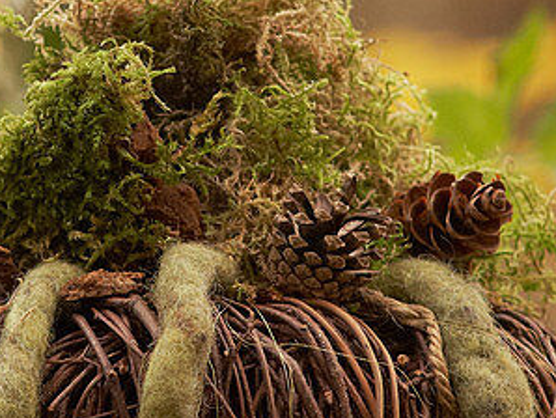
Question: Would you say the pine cone at (323, 243) is wider than 2 centimetres? Answer yes or no.
Answer: Yes

Question: Calculate the distance from the handmade lantern at (196, 273) to the pine cone at (323, 243). Report lengths in centimeters.
Answer: 4.2 centimetres

Question: If I'm looking through this camera, how far away is the pine cone at (323, 243)? Report lengths in centimeters.
Answer: 61.2 centimetres

